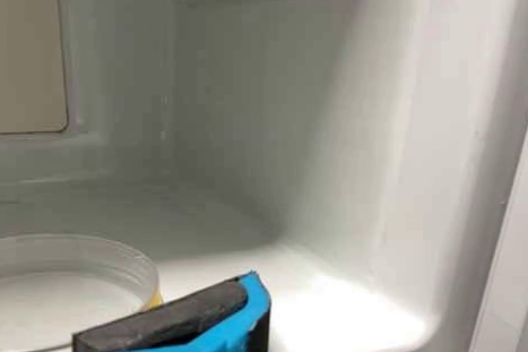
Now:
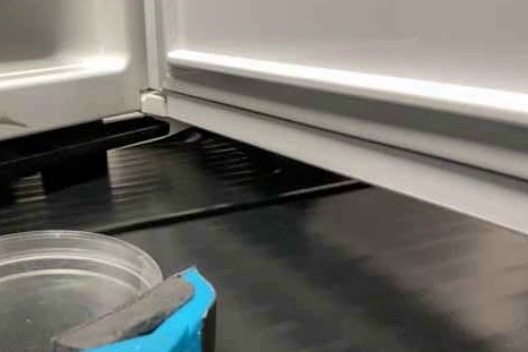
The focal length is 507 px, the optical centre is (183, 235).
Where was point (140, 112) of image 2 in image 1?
out of view
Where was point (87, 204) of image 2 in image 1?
out of view
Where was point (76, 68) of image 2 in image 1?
[329, 331]
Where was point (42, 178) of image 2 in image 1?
out of view
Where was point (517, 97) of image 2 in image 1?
out of view
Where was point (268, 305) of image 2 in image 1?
out of view
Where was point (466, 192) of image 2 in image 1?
out of view
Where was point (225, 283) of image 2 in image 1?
out of view
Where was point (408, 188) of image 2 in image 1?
out of view
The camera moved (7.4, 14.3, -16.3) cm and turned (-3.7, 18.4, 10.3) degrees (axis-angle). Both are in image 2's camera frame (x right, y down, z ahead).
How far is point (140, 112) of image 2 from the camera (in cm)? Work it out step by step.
Match in image 1: out of view, so can't triangulate
Depth by eye ≈ 40.9 cm
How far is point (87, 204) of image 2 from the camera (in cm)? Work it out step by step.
Match in image 1: out of view, so can't triangulate
Depth by eye ≈ 33.2 cm
